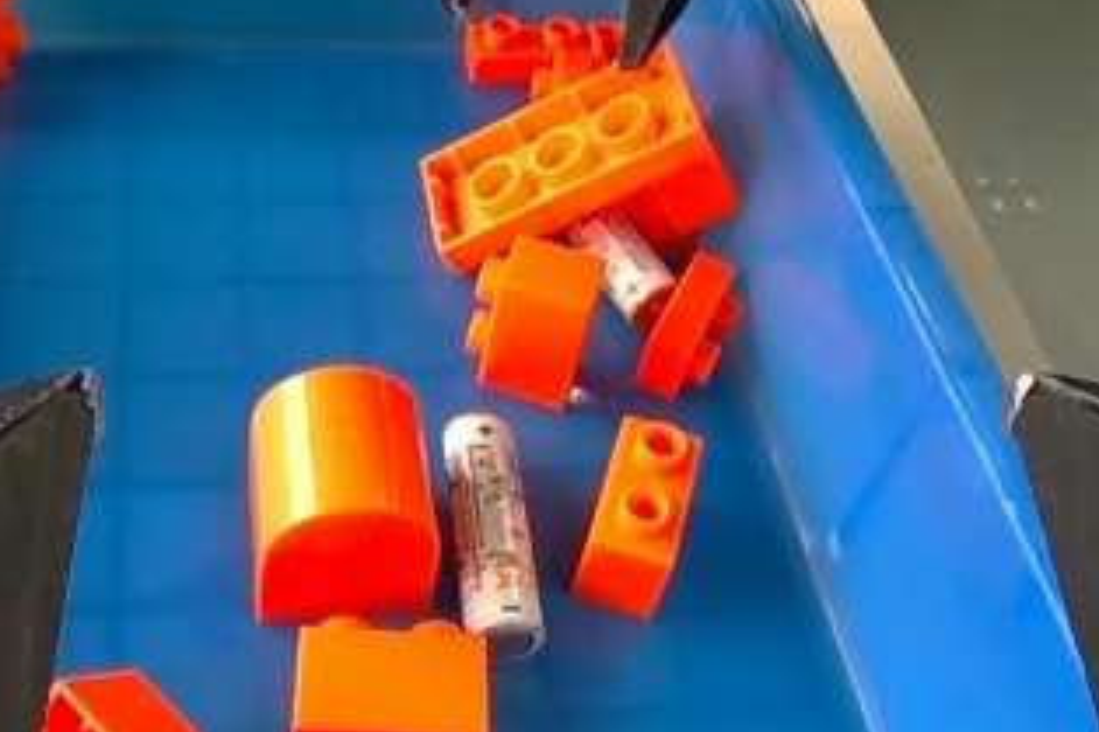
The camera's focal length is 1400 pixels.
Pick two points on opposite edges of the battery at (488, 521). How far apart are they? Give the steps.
Real size ≈ 4.6 cm
Opposite edges: (472, 413), (509, 659)
Size in the image = √((509 - 472)² + (659 - 413)²) = 249 px
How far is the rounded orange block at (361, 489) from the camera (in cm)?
22.7
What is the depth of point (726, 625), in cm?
24.6
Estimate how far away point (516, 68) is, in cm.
33.7
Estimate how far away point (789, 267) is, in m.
0.268
